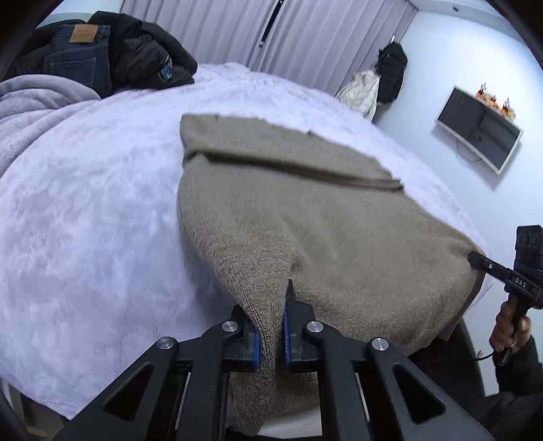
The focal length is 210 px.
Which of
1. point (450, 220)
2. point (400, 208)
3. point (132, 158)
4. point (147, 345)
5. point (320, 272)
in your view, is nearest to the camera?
point (147, 345)

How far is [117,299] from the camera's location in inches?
4.12

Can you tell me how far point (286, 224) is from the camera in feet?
0.65

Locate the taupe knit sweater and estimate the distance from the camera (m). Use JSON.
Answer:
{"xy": [305, 210], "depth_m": 0.231}

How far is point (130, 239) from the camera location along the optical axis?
0.14 metres

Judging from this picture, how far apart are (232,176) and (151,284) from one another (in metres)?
0.15

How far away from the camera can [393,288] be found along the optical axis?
180mm

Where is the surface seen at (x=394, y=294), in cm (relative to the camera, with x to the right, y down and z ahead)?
(11.8, 6.1, 17.2)

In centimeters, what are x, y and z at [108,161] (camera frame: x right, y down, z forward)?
(-19.8, -8.4, 18.4)

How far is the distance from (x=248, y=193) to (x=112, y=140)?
0.23m

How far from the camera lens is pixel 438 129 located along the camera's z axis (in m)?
1.21

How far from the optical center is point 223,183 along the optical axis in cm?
21.5

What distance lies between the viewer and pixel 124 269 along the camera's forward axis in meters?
0.12

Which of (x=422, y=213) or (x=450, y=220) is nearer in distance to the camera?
(x=422, y=213)

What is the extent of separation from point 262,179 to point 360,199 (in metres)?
0.16

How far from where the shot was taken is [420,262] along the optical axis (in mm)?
226

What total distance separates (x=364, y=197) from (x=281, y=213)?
17.3cm

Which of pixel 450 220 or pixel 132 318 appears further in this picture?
pixel 450 220

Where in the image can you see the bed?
(85,221)
